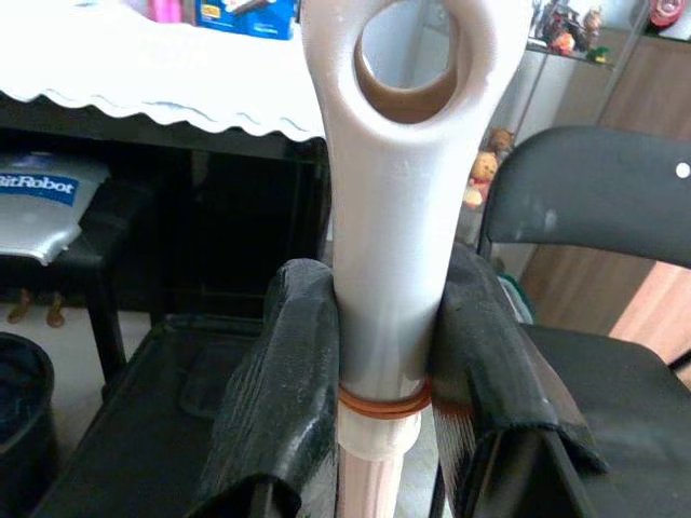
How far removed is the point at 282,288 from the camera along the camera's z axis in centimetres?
8.5

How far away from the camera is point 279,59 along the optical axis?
0.567 meters

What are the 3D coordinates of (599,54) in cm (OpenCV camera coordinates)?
(53.1, -43.0, 94.6)

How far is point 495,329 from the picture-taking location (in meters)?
0.070

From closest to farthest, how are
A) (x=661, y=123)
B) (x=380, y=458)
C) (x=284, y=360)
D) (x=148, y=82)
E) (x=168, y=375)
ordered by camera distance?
(x=284, y=360) < (x=380, y=458) < (x=148, y=82) < (x=168, y=375) < (x=661, y=123)

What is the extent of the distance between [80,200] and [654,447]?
2.930 feet

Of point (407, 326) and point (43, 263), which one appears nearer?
point (407, 326)

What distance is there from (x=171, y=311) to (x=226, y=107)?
1.926 ft

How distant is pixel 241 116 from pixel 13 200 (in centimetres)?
34.9

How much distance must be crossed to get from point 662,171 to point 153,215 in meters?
0.845

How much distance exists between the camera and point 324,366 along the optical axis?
6.6cm

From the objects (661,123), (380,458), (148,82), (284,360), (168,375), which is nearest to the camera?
(284,360)

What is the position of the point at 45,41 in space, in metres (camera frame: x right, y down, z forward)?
(-0.363, -0.254, 0.524)

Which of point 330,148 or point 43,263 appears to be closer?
point 330,148

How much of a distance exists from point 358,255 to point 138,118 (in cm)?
60.7

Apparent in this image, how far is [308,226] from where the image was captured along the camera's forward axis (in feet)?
2.803

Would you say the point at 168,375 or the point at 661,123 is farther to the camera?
the point at 661,123

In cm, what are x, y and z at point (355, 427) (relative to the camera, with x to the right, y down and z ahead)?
(0.1, 4.0, 10.1)

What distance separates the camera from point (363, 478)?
120 mm

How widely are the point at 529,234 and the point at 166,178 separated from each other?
0.649 meters

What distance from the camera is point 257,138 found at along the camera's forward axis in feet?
1.997

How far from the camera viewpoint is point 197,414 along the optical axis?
0.706 metres

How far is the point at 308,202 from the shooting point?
83.7 cm
